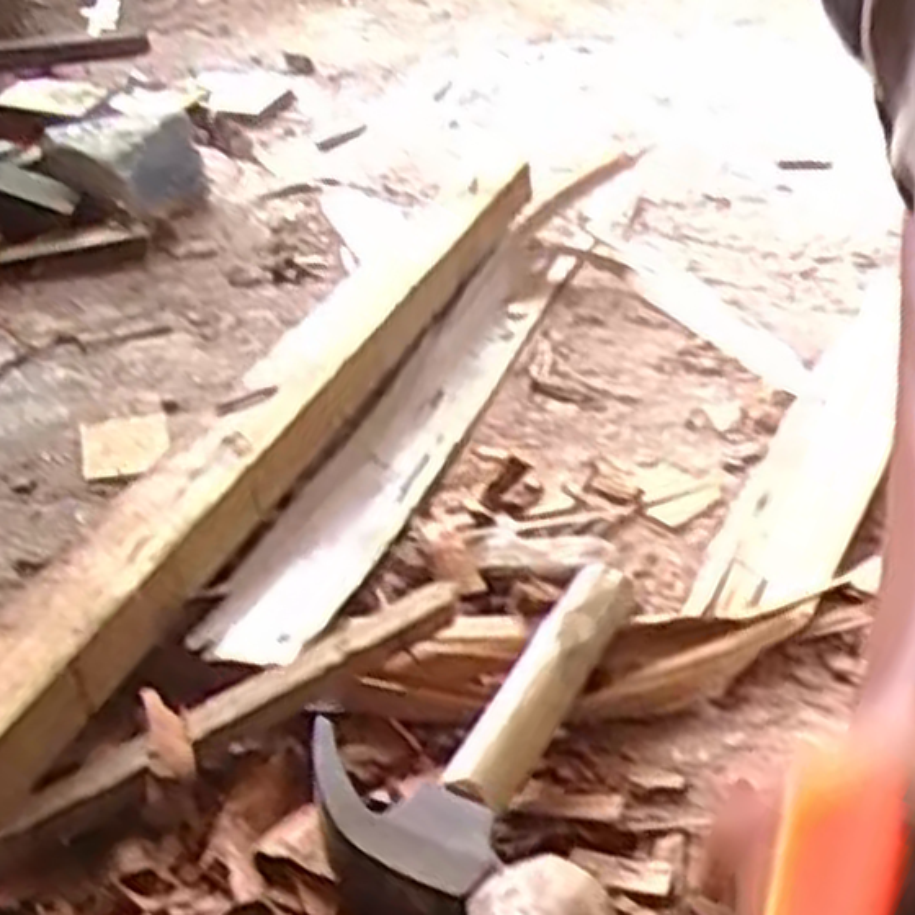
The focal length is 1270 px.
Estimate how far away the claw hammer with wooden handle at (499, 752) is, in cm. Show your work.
Opposite edges: (584, 567), (399, 914)
Physical size ~ 17.7 cm
Size in the image = sqrt((584 - 399)**2 + (914 - 567)**2) = 393 px
Depth = focal length * physical size / size in the image = 1270 * 17.7 / 393 = 57.2 cm
